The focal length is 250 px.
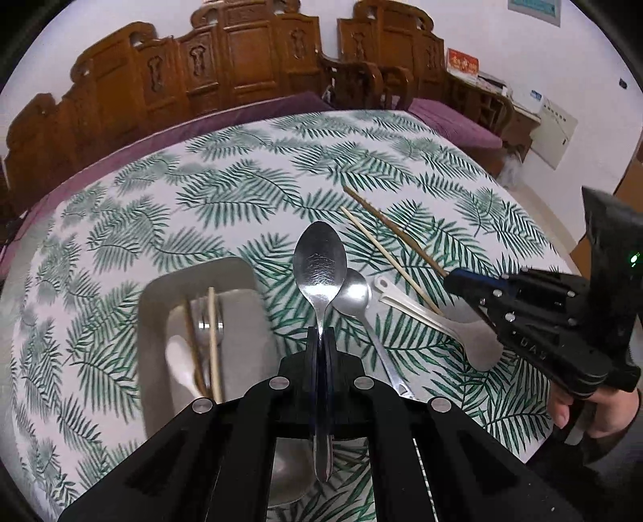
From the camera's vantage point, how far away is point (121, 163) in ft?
2.282

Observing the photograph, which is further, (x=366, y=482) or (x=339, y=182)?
(x=339, y=182)

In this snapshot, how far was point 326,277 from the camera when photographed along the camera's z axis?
0.441 feet

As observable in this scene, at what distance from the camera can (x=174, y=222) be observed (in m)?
0.321

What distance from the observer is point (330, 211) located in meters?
0.332

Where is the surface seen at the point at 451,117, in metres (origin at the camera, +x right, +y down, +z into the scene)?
(0.641, -0.770, 0.913)

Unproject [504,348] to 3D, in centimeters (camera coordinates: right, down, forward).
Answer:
(21.3, 8.8, 22.0)

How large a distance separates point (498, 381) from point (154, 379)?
1.131ft

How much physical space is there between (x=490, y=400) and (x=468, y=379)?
0.126 ft

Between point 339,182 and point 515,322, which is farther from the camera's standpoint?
point 339,182

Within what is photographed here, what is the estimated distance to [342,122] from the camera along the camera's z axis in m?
0.526

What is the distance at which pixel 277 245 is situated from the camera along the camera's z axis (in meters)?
0.296

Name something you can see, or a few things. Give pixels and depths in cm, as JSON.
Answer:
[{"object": "purple cushion", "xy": [450, 121], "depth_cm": 85.9}, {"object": "grey tray", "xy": [156, 284], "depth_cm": 20.3}, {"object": "white ladle-like spoon", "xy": [438, 321], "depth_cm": 23.4}, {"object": "metal spoon", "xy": [320, 265], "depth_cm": 13.5}]

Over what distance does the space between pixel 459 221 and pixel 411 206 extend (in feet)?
0.263

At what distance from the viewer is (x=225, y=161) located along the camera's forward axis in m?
0.415

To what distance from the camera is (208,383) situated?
0.195 m

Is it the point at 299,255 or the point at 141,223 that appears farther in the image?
the point at 141,223

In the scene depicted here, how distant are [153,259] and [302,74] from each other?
1162 mm
